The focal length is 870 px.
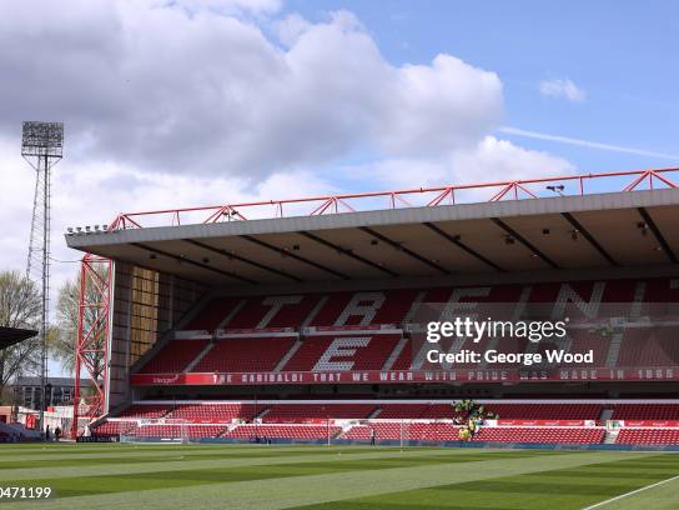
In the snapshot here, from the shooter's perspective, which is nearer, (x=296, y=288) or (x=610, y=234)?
(x=610, y=234)

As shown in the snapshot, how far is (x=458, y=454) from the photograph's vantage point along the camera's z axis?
115 feet

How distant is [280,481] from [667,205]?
3043cm

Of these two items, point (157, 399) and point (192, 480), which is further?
point (157, 399)

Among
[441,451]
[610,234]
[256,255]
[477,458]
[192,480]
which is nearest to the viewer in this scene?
[192,480]

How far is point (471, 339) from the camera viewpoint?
182ft

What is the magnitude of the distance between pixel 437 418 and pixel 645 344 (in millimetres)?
12978

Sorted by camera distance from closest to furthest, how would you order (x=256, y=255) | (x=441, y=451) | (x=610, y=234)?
(x=441, y=451)
(x=610, y=234)
(x=256, y=255)

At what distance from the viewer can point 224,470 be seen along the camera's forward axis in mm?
22060

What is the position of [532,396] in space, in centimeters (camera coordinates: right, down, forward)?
(1178, 866, 5317)

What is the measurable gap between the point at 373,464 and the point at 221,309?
4294cm

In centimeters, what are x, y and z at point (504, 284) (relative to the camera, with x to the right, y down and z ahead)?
(1155, 205, 6076)

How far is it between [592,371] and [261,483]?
35.6 metres

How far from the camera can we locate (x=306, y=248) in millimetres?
55009

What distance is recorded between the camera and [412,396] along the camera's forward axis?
55.9 m

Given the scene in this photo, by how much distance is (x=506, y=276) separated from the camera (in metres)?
61.0

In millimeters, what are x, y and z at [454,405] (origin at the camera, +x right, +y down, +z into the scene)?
(6815, 8879, 51377)

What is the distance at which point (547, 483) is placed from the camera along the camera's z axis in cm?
1878

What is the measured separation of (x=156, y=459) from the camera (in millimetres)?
28135

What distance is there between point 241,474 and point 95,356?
56.7 m

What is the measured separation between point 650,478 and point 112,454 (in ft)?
65.0

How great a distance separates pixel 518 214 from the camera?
148ft

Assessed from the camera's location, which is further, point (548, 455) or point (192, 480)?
point (548, 455)
